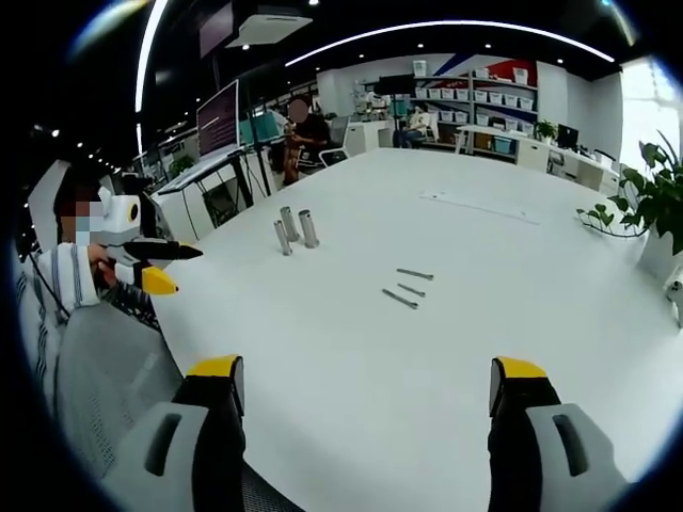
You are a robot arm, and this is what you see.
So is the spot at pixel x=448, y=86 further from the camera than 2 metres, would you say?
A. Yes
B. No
A
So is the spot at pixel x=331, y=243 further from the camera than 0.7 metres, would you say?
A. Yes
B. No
B
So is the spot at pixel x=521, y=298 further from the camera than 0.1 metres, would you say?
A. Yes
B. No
A
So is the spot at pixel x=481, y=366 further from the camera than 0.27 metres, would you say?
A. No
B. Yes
A
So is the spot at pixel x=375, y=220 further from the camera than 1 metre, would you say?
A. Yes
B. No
B
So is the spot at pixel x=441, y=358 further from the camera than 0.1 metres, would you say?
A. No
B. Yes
B
